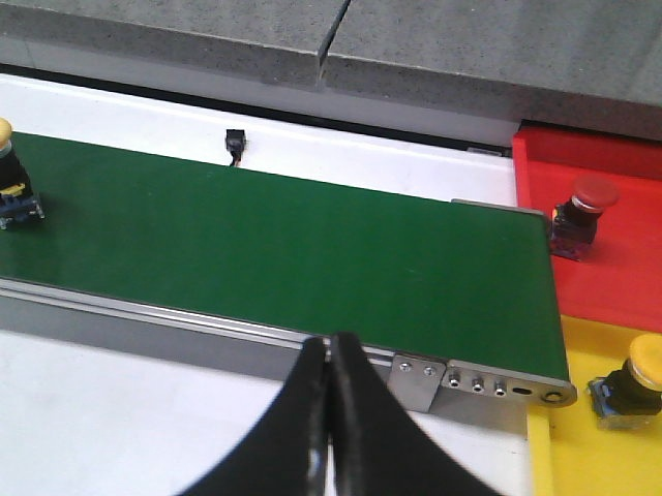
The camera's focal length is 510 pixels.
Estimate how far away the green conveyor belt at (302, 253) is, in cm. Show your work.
True span: about 38.1 cm
Edges: (44, 207), (555, 298)
Apparent span = sqrt((555 - 44)^2 + (298 - 207)^2) = 519 px
Depth = focal length * true span / apparent span = 510 * 38.1 / 519 = 37.4 cm
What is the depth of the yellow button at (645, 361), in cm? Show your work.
True span: about 3.4 cm
Edges: (645, 334), (645, 386)
Apparent span = 386 - 334 = 52 px
Depth = focal length * true span / apparent span = 510 * 3.4 / 52 = 33.3 cm
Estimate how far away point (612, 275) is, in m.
0.465
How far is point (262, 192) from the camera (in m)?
0.414
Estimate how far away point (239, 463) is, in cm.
6.7
